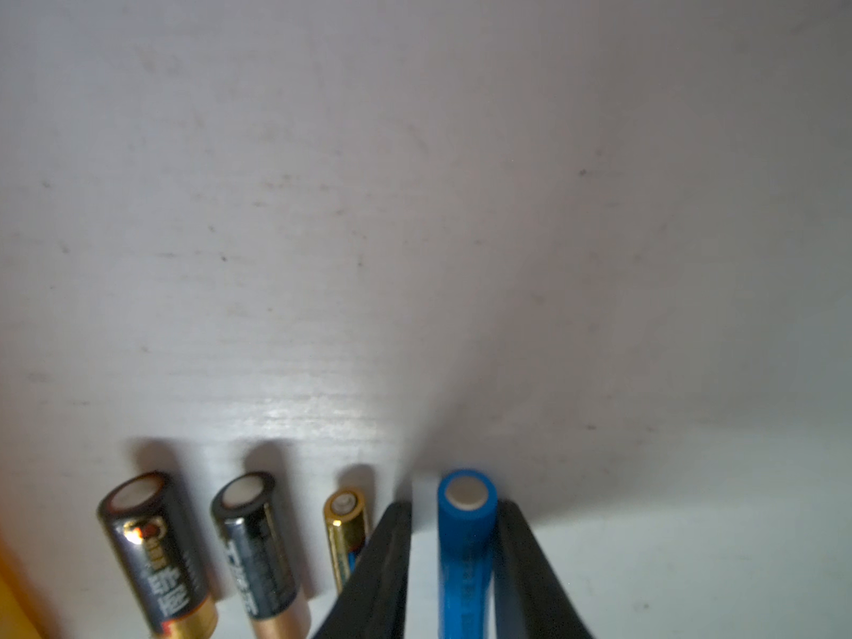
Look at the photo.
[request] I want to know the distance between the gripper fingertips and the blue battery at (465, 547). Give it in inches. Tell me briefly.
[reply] My estimate: 0.5 inches.
